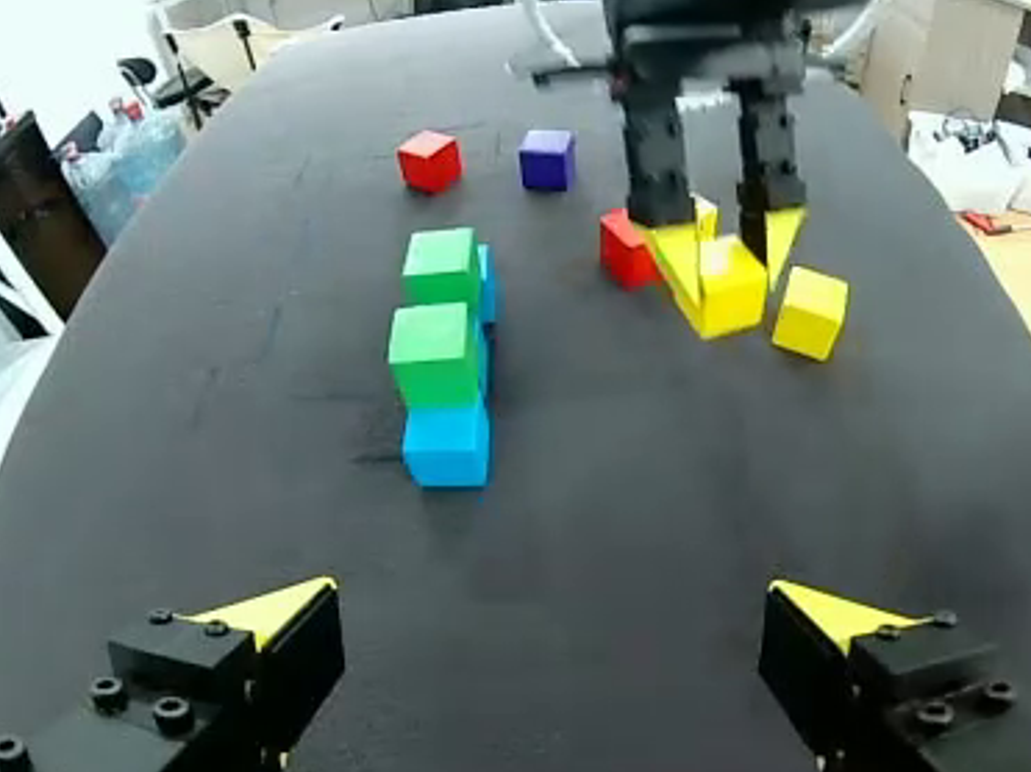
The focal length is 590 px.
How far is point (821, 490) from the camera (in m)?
0.23
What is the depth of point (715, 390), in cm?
27.1
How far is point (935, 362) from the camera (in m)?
0.27
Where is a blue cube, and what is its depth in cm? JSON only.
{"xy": [446, 434], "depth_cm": 23.0}
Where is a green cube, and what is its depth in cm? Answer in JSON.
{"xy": [432, 348], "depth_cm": 22.0}
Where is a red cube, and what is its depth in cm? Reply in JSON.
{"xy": [623, 251], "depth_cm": 30.2}
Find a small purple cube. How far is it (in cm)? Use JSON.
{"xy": [551, 148], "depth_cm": 35.7}
